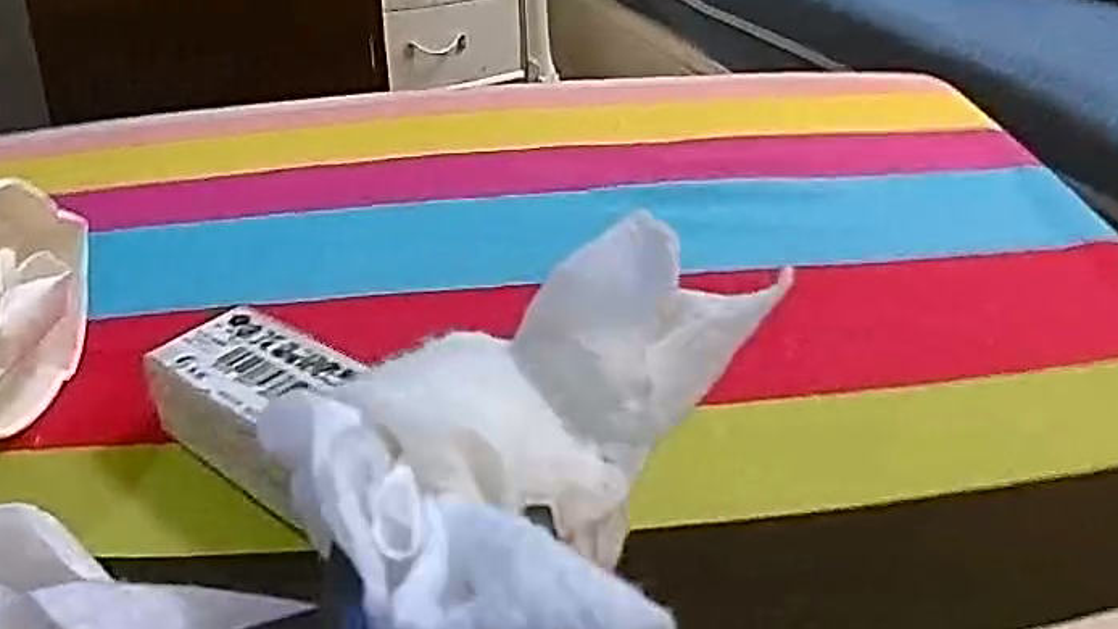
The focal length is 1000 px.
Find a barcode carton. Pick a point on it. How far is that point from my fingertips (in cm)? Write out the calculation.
Where the fingertips would meet: at (456, 574), depth: about 12.9 cm
Barcode carton: at (211, 384), depth: about 23.4 cm
Ahead = object depth - fingertip depth = 23.4 - 12.9 = 10.5 cm
Right of the fingertips: about -5.8 cm
Down from the fingertips: about -1.6 cm
Straight-line distance = sqrt(ahead^2 + right^2 + down^2) = sqrt(10.5^2 + (-5.8)^2 + (-1.6)^2) = 12.1 cm
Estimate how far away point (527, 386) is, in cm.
13.3
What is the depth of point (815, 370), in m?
0.264
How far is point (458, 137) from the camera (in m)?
0.414
